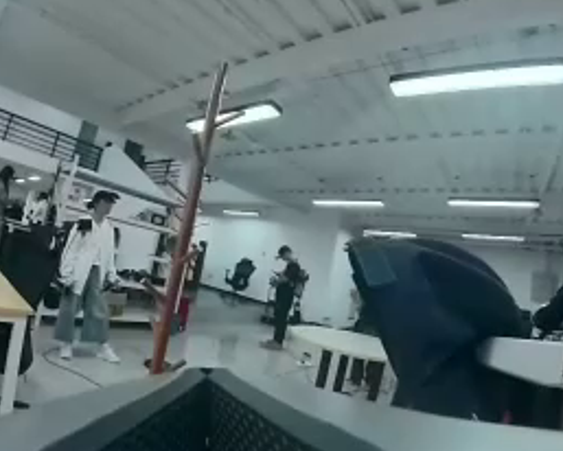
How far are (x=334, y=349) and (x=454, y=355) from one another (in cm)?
208.9

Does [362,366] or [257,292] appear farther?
[257,292]

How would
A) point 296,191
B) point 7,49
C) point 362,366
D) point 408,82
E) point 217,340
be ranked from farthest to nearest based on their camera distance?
point 296,191, point 217,340, point 362,366, point 7,49, point 408,82

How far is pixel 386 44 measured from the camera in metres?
2.039

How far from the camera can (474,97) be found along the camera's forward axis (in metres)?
2.717

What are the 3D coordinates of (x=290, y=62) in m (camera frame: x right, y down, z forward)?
(0.104, -1.267, 2.446)

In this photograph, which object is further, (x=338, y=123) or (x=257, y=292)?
(x=257, y=292)

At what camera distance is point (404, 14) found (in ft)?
6.346

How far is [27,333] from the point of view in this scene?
136.5 cm

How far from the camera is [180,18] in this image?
216.5 cm

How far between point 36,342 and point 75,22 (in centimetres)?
299.0

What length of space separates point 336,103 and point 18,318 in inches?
124.43

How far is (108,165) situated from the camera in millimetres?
6107

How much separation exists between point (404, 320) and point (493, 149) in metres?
4.151

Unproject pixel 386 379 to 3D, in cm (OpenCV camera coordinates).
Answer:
(131.5, 184.8, 388.3)

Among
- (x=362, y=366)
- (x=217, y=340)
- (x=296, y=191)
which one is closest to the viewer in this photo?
(x=362, y=366)

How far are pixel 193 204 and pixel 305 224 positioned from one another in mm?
5428

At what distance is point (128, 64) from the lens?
2836 millimetres

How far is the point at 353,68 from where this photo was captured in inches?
103.46

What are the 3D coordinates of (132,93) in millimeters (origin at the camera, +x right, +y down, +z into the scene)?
(-1702, -1580, 3434)

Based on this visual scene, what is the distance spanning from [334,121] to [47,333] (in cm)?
386.0

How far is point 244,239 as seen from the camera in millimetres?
6127

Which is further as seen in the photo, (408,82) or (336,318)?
(336,318)
